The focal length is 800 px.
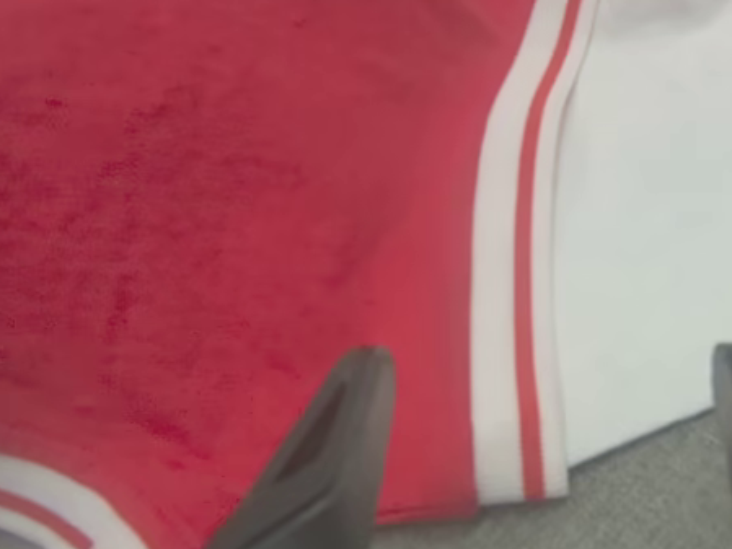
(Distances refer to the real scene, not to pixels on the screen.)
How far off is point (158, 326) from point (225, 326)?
1.2 cm

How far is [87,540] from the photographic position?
0.15m

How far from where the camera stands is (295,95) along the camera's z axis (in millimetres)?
173

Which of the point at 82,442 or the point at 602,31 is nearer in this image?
the point at 82,442

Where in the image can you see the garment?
(62,197)

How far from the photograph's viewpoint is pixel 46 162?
0.535 ft

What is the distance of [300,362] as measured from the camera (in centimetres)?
15.8

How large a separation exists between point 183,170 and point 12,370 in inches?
1.86

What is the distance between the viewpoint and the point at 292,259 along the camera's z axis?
166 millimetres

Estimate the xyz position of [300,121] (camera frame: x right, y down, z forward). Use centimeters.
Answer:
(-1.2, -3.1, 17.2)

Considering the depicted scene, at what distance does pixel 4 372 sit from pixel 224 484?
4.5 centimetres

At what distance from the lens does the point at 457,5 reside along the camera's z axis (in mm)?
187

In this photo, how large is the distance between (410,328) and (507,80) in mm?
68

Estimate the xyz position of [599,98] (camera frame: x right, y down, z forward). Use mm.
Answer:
(54, -41, 181)

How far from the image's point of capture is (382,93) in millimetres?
178

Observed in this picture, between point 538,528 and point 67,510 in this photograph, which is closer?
point 538,528

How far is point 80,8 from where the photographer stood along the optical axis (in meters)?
0.17

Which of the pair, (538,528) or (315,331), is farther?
(315,331)
